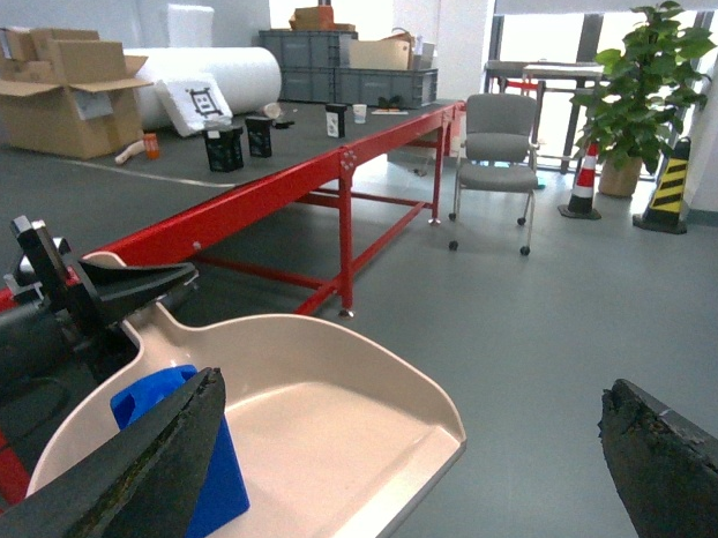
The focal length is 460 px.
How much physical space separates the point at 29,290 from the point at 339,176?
1.487 metres

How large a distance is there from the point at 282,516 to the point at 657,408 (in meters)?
0.231

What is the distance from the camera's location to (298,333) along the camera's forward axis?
33.7cm

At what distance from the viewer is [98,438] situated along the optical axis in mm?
260

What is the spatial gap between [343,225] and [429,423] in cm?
162.3

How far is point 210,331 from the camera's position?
12.75 inches

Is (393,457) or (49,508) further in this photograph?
(393,457)

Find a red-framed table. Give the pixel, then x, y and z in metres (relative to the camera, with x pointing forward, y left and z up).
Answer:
(294, 186), at (1.464, 0.201, 0.258)

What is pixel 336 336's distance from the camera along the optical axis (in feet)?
1.089

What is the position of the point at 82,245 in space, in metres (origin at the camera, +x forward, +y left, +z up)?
(0.988, 0.584, 0.050)

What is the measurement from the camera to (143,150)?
1.693 metres

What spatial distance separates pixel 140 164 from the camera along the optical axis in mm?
1550

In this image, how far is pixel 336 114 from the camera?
6.267 feet

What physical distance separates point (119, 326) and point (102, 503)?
283 millimetres

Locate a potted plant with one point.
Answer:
(640,92)

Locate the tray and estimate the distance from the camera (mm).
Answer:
[341, 400], 328 mm

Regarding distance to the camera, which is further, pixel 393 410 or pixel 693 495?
pixel 393 410

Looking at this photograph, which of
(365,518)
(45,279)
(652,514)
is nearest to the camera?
(652,514)

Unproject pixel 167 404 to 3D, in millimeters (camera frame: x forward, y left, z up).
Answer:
(84, 35, -25)

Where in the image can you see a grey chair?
[498, 151]

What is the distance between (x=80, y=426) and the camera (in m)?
0.254
